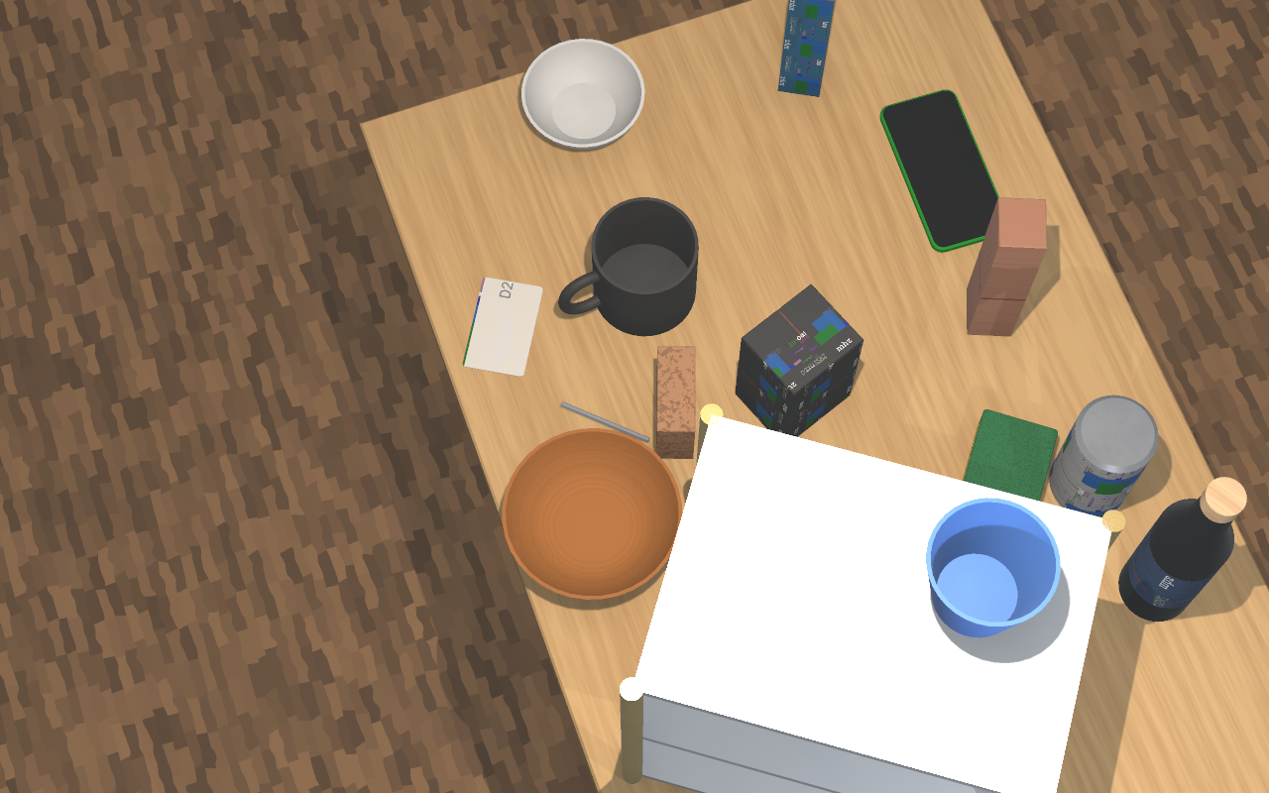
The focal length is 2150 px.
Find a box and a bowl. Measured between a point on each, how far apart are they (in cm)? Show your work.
Box: at (675, 402), depth ≈ 176.4 cm
Bowl: at (592, 513), depth ≈ 179.5 cm
Gap across the image ≈ 11.6 cm
Depth gap = 179.5 − 176.4 = 3.1 cm
Total distance = √(gap across the image² + depth gap²) = √(11.6² + 3.1²) = 12.0 cm
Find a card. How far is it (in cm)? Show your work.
Position in the image: (503, 326)
Edge pixels: (492, 371), (513, 282)
Span in pixels = √((513 − 492)² + (371 − 282)²) = 91 px
Physical span ≈ 8.3 cm
Distance = focal length × physical span / span in pixels = 2150 × 8.3 / 91 = 196.1 cm
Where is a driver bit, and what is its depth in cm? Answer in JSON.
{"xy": [605, 421], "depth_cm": 182.5}
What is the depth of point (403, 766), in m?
2.490
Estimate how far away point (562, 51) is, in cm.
192.7
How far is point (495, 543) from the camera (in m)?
2.589
